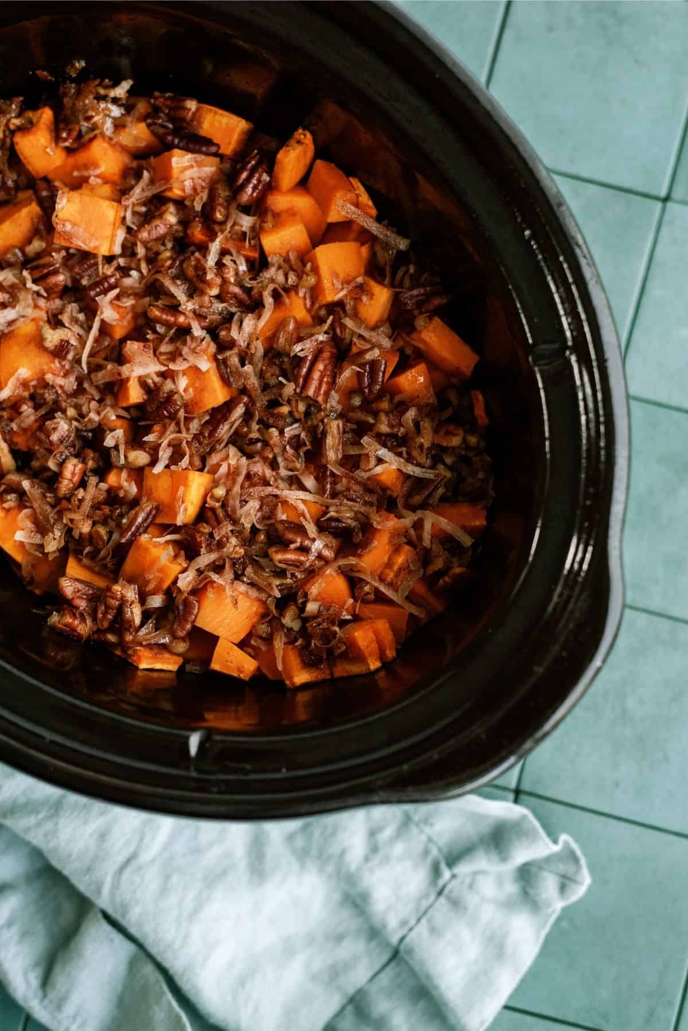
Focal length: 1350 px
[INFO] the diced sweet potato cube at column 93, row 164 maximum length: 0.029 meters
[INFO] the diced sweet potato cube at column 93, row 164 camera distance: 0.475 meters
